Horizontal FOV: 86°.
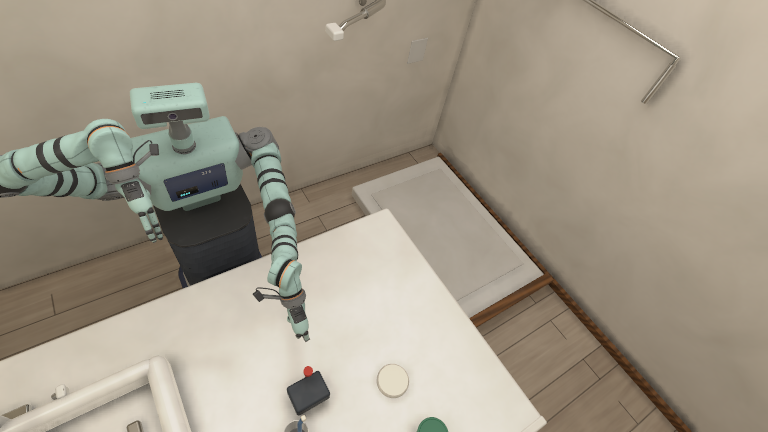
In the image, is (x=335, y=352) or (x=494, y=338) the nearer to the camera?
(x=335, y=352)

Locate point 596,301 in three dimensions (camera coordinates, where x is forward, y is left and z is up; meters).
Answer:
(2.409, -1.249, -0.503)

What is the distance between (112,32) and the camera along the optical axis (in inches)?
60.76

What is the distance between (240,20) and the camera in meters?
1.763

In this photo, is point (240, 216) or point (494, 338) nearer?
point (240, 216)

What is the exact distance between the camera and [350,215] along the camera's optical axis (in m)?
2.732

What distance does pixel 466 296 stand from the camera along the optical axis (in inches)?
93.60

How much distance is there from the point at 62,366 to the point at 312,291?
0.782 m

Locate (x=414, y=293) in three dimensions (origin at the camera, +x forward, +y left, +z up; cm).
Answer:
(156.5, -11.6, -29.6)

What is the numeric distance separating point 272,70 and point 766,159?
6.848 feet

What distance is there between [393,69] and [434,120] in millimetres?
709

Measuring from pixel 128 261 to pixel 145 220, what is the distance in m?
1.706

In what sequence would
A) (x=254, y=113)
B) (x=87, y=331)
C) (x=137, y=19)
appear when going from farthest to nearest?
1. (x=254, y=113)
2. (x=137, y=19)
3. (x=87, y=331)

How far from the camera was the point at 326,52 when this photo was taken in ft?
6.941

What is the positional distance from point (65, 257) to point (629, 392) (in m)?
3.149

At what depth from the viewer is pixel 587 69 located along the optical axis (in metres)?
1.968

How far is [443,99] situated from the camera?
2937 millimetres

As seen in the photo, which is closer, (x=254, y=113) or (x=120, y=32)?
(x=120, y=32)

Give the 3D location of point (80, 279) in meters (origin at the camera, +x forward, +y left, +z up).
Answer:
(2.213, 1.639, -0.343)

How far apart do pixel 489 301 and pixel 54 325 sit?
2286 mm

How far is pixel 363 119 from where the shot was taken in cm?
264.3

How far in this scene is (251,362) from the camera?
1.330 metres

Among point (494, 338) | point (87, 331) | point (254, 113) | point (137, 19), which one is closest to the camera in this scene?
point (87, 331)
